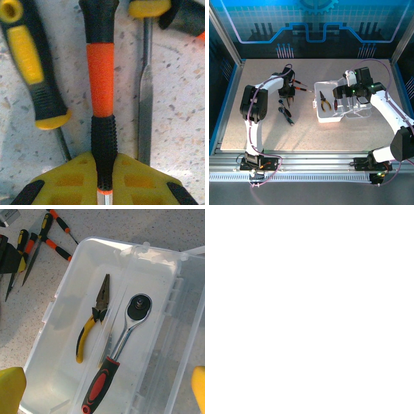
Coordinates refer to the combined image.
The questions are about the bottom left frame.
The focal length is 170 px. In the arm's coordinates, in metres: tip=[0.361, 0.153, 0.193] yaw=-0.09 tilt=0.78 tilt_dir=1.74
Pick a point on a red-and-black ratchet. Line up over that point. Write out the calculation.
Red-and-black ratchet: pixel (116, 357)
Where the gripper would land: (136, 366)
Error right in the image ~ -0.014 m
Error up in the image ~ 0.012 m
Image right, in the arm's axes = (cos(yaw), sin(yaw)) = (cos(-0.09), sin(-0.09)) = (0.996, -0.090)
Image up, in the arm's axes = (-sin(yaw), cos(yaw)) = (0.090, 0.996)
Move = error right * image right + error up * image up = -0.014 * (0.996, -0.090) + 0.012 * (0.090, 0.996) = (-0.013, 0.013) m
Goal = tip + move = (0.361, 0.153) + (-0.013, 0.013) = (0.348, 0.166) m
Distance to move = sqrt((-0.013)**2 + 0.013**2) = 0.018 m
Lined up before moving (within 0.02 m)? 0.018 < 0.02, so yes
